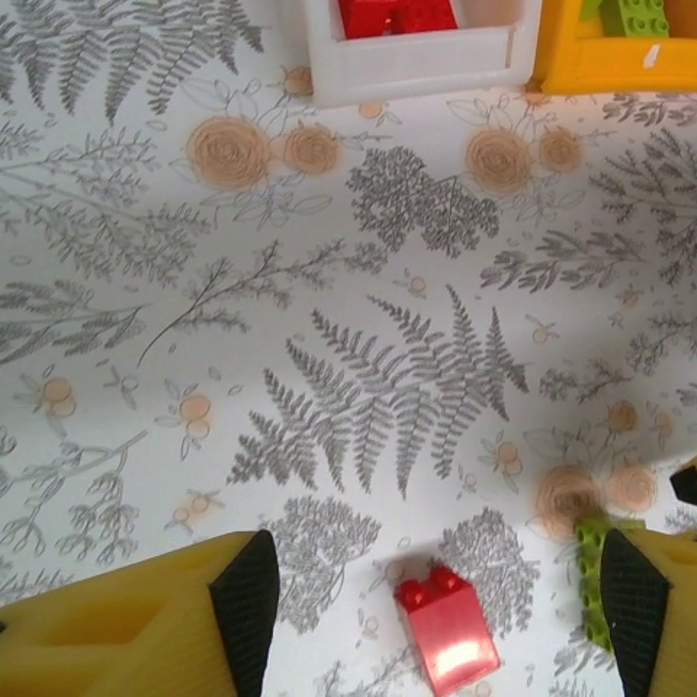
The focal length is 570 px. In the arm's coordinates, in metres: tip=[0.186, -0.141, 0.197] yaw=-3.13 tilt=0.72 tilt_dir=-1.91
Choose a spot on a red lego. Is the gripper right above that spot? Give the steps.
Red lego: at (449, 639)
Where the gripper would land: (326, 502)
Offset right in the picture ≈ 0.050 m
Offset up in the picture ≈ -0.057 m
Picture right, in the arm's axes = (cos(yaw), sin(yaw)) = (cos(-3.13), sin(-3.13)) = (-1.000, -0.012)
Picture up, in the arm's axes = (-sin(yaw), cos(yaw)) = (0.012, -1.000)
Move = offset right * picture right + offset up * picture up = 0.050 * (-1.000, -0.012) + (-0.057) * (0.012, -1.000) = (-0.051, 0.056) m
New position = tip + move = (0.186, -0.141) + (-0.051, 0.056) = (0.135, -0.085) m
Length of the move = sqrt((-0.051)^2 + 0.056^2) = 0.076 m
Lined up (within 0.02 m)? 0.076 >= 0.02, so no
